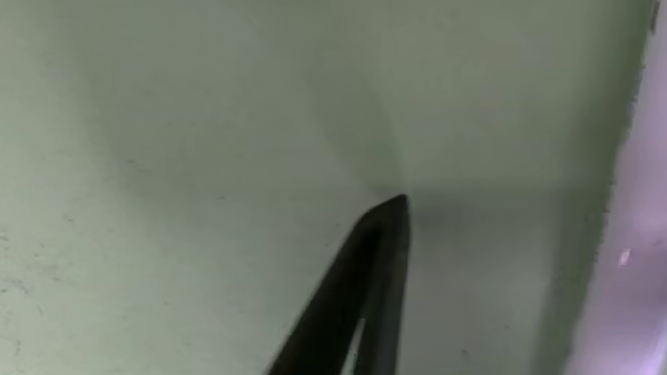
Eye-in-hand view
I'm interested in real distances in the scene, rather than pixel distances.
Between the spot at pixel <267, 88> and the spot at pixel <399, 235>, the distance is 3.1 centimetres.
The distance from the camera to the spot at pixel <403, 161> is 12.0 centimetres.
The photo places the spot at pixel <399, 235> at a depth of 11.8 centimetres.
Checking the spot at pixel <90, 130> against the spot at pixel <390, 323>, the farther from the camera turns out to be the spot at pixel <90, 130>.
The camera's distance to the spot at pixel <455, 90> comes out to 11.2 centimetres.
